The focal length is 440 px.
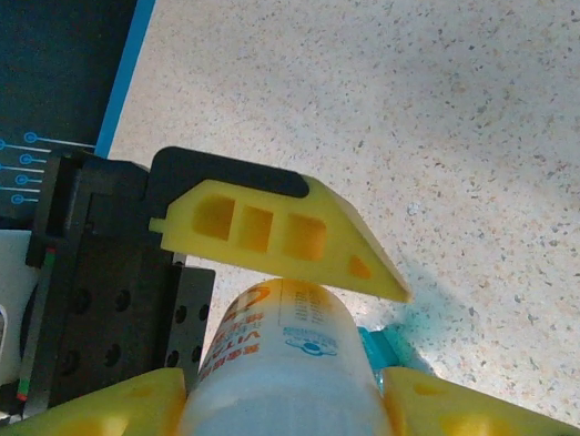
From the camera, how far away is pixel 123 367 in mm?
130

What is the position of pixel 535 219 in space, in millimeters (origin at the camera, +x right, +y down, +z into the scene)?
(131, 1, 235)

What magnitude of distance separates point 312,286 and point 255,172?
0.038m

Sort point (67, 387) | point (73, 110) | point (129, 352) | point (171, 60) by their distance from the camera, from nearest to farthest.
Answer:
point (67, 387), point (129, 352), point (171, 60), point (73, 110)

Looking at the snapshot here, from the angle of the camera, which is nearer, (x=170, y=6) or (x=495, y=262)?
(x=495, y=262)

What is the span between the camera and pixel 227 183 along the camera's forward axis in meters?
0.108

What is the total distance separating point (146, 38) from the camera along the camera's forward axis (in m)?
0.563

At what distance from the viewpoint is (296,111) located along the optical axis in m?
0.365

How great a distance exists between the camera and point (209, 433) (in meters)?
0.065

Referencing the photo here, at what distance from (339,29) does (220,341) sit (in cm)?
30.1

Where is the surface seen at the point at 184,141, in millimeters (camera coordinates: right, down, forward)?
(-118, -86, 485)

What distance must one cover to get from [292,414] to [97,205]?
7.5 centimetres

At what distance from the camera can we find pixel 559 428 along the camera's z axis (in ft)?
0.215

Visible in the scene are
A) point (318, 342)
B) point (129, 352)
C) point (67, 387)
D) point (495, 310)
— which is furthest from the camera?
point (495, 310)

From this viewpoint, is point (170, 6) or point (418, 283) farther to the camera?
point (170, 6)

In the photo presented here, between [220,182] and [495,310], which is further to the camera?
[495,310]

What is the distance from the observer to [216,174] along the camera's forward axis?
0.108 meters

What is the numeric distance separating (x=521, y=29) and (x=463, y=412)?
0.243m

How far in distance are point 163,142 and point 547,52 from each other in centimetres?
40.5

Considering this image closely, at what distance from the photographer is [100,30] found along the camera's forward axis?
0.604m

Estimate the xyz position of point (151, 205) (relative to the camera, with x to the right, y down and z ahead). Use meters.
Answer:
(-0.035, -0.003, 0.108)

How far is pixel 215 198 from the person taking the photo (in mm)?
108

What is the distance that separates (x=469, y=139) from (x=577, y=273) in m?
0.094
